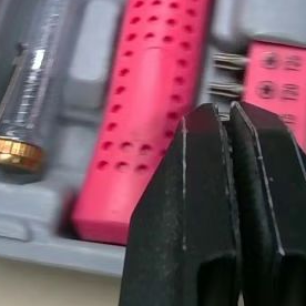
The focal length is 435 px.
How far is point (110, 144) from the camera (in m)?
0.103
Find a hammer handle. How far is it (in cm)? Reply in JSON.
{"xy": [157, 53], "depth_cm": 10.8}
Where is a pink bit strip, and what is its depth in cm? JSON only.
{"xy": [280, 84], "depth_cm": 10.9}
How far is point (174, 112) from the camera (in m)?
0.105
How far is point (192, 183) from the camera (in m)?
0.066
